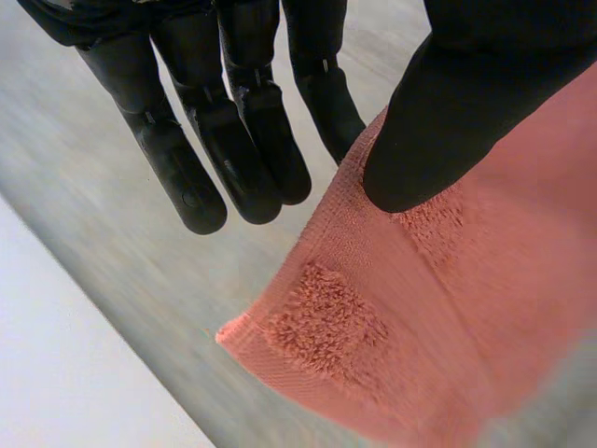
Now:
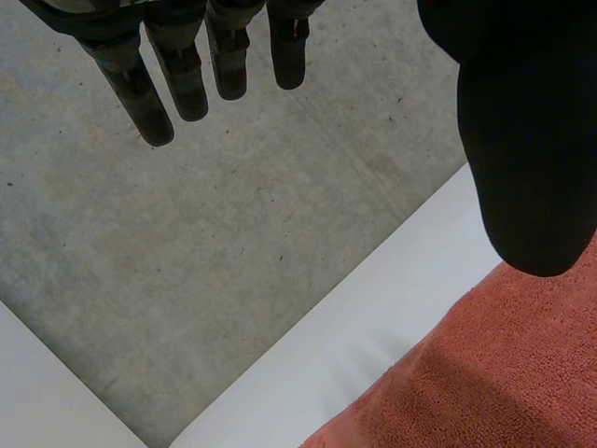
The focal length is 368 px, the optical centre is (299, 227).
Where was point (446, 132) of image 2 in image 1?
out of view
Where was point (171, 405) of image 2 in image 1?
out of view
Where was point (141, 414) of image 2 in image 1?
out of view
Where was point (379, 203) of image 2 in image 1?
out of view
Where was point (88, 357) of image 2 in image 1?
out of view
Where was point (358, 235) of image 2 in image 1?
out of view
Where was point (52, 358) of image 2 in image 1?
out of view
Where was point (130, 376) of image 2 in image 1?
out of view
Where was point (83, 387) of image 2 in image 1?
out of view
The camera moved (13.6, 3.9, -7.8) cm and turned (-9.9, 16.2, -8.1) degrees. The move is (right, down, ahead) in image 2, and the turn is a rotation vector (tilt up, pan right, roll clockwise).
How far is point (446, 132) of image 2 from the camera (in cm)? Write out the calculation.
Match in image 1: out of view, so can't triangulate
Depth by eye ≈ 66.4 cm
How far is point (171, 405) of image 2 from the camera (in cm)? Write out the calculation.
Match in image 1: out of view, so can't triangulate
Depth by eye ≈ 59.3 cm
